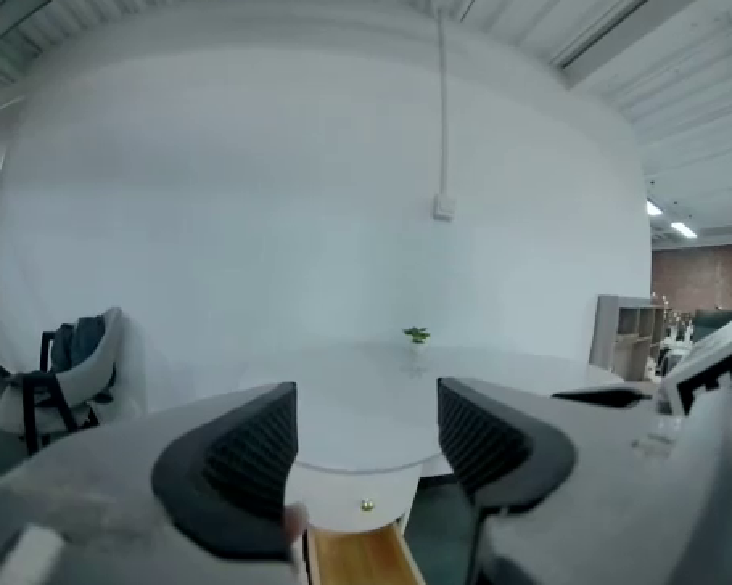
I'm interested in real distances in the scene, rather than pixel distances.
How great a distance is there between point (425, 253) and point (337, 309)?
398 millimetres

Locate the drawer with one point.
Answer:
(362,579)

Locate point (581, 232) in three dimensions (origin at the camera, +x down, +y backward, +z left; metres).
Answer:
(-0.292, -1.046, -1.178)

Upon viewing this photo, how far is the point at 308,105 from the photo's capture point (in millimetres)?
789

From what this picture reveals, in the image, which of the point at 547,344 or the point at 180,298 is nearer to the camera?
the point at 180,298

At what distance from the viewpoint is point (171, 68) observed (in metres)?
0.659

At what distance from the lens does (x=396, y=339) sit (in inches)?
36.50

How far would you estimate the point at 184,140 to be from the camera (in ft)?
2.386

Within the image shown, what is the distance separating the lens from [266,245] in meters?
0.825

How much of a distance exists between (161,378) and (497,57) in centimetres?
230.1

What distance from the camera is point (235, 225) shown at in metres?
0.801

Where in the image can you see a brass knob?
(366, 502)

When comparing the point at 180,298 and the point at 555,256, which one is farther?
the point at 555,256

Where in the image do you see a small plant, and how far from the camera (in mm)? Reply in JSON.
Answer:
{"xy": [414, 336], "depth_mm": 870}

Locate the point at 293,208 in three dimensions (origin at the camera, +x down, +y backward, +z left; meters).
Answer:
(-0.304, -0.826, 0.265)

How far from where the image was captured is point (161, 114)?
69.1 cm

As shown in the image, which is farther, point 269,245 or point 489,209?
point 489,209

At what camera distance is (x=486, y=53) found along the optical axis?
875 millimetres

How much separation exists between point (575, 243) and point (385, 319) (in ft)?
3.597

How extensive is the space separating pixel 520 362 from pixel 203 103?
1827mm
